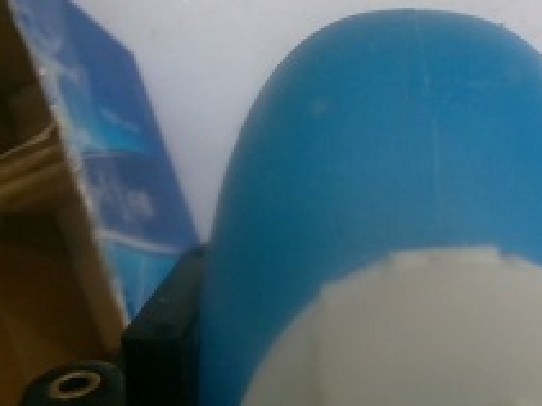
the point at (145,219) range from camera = 0.306 m
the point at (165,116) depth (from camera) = 0.415 m
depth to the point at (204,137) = 0.412 m
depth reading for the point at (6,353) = 0.311 m
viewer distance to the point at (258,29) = 0.411 m
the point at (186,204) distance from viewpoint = 0.411 m
